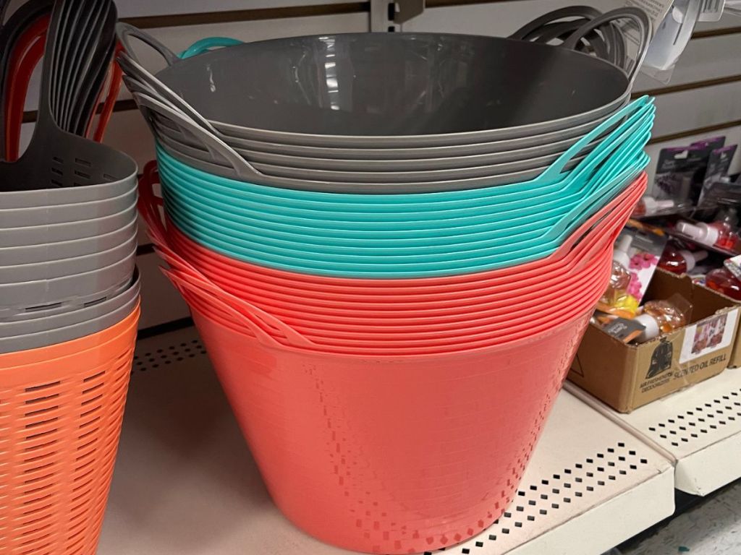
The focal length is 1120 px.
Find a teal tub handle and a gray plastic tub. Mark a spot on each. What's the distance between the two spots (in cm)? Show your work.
Teal tub handle: pixel (594, 134), depth ≈ 76.0 cm
Gray plastic tub: pixel (388, 86), depth ≈ 109.5 cm
Difference in the image plane ≈ 16.2 cm
Depth difference = 109.5 − 76.0 = 33.5 cm
Total distance = √(difference in the image plane² + depth difference²) = √(16.2² + 33.5²) = 37.2 cm
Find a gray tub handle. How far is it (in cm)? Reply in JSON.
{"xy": [201, 135], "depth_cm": 74.3}
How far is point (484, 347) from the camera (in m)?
0.775
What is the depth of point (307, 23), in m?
1.194
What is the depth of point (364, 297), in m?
0.754
